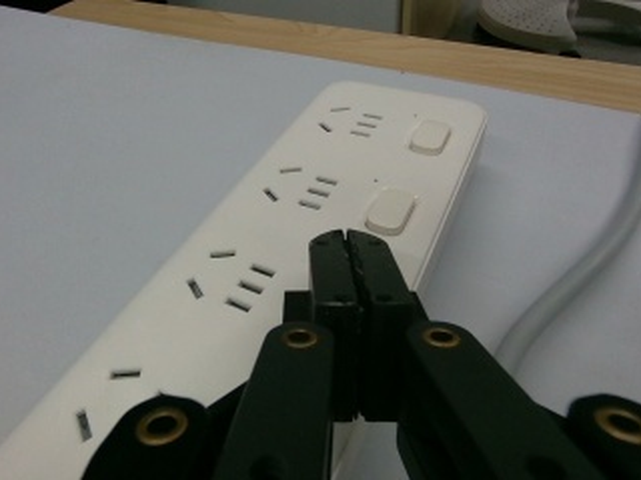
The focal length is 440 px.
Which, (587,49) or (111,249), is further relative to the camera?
(587,49)

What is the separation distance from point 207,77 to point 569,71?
231 millimetres

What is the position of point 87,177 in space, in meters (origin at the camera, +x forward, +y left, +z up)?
(0.207, 0.113, 0.031)

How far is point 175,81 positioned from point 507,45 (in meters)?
1.527

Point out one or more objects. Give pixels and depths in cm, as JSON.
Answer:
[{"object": "power strip", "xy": [265, 241], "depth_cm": 13.0}]

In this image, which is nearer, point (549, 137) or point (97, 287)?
point (97, 287)

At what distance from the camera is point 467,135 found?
15.9 centimetres

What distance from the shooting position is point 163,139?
22.5cm

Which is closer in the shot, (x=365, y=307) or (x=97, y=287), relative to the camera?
(x=365, y=307)

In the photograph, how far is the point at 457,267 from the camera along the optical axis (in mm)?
155

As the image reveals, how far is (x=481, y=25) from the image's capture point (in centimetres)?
155.3

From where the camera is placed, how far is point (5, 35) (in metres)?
0.348

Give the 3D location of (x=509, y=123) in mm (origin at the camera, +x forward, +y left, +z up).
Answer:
(211, -91, 56)

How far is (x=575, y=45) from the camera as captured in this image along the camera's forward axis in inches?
59.78

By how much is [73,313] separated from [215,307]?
0.235 feet

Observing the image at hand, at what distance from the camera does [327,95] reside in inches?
7.30

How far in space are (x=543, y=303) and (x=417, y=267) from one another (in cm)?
4.7

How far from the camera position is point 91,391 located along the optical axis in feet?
0.329
